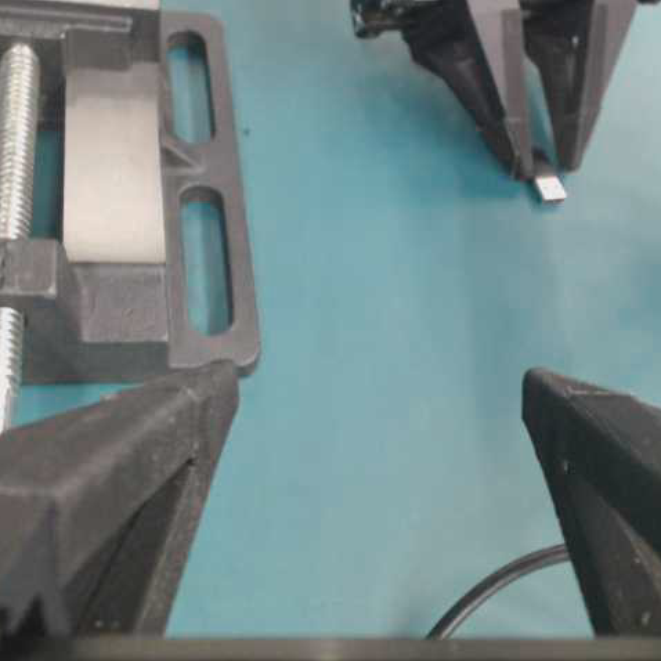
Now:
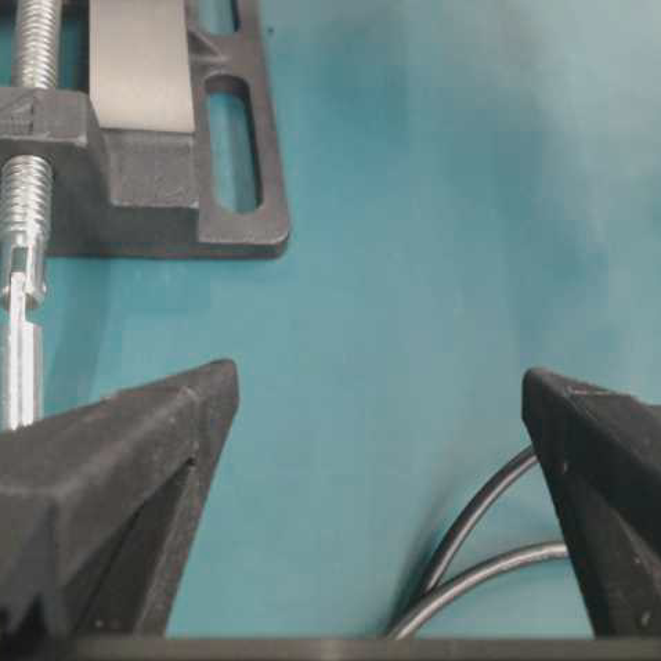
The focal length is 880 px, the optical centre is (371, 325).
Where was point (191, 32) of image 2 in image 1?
[166, 149]
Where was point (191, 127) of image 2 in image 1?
[162, 257]
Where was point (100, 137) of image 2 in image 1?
[71, 276]
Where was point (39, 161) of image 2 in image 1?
[10, 312]
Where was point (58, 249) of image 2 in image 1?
[31, 380]
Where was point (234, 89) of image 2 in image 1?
[209, 198]
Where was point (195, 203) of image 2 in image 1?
[165, 336]
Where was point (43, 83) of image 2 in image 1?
[16, 228]
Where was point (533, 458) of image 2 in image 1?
[489, 588]
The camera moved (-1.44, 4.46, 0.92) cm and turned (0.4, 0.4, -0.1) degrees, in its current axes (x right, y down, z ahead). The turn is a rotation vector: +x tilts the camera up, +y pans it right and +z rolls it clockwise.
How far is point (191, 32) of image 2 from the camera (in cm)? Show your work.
Match in image 1: (166, 149)
Lens distortion: small
Without the rotation = (166, 149) rotated by (-0.4, -0.4, 0.1) degrees = (160, 155)
Parallax in y = 155 - 32 = 123 px
Pixels from centre = 155 - 325 = -170 px
Depth = (focal length * move down - pixels from centre * move ahead) / parallax = (880 * 4.46 - (-170) * 0.92) / 123 = (3924.8 - (-156.4)) / 123 = 4081.2 / 123 = 33.2 cm
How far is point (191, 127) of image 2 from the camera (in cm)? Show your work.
Match in image 1: (162, 257)
Lens distortion: small
Without the rotation = (162, 257) rotated by (-0.4, -0.4, 0.1) degrees = (156, 263)
Parallax in y = 263 - 127 = 136 px
Pixels from centre = 263 - 325 = -62 px
Depth = (focal length * move down - pixels from centre * move ahead) / parallax = (880 * 4.46 - (-62) * 0.92) / 136 = (3924.8 - (-57.04)) / 136 = 3981.84 / 136 = 29.3 cm
